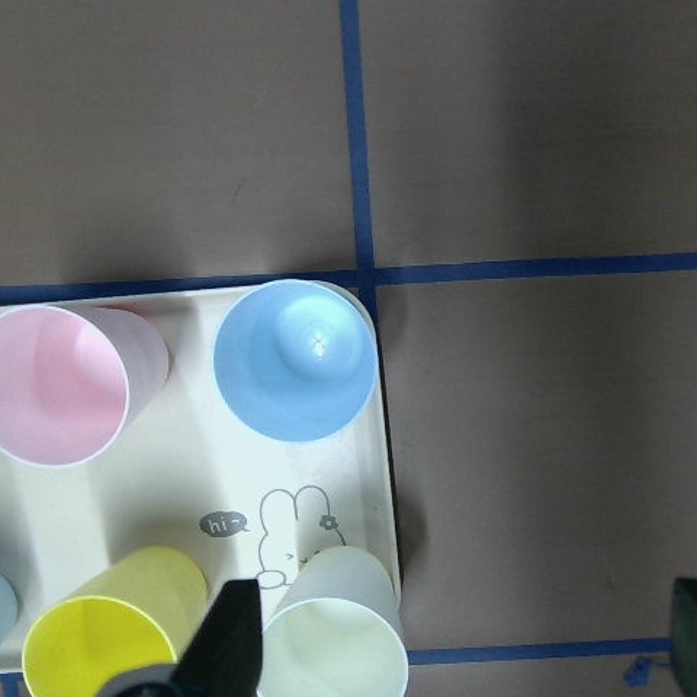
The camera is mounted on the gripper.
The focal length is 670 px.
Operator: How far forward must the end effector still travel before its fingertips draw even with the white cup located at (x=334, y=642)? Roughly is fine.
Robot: ~23 centimeters
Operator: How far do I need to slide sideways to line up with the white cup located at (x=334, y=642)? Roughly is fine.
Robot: left 7 centimeters
